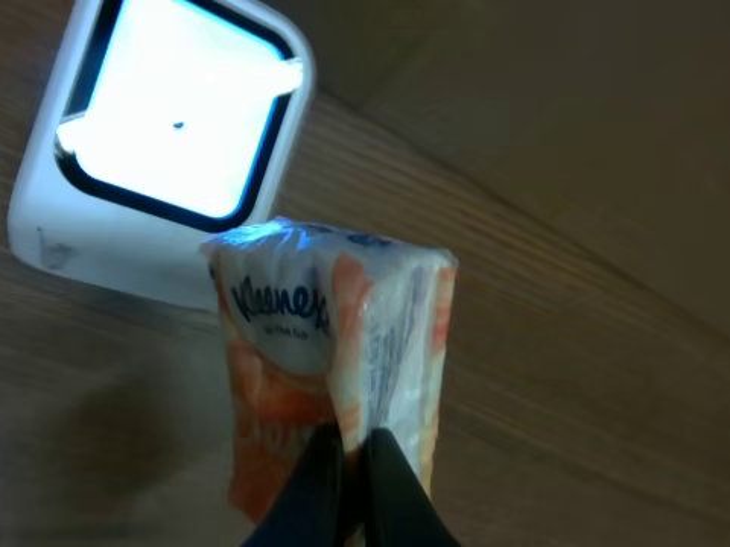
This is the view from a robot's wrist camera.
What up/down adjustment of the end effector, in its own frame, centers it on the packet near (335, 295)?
Up 3.1 centimetres.
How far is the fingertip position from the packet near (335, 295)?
3.2 centimetres.
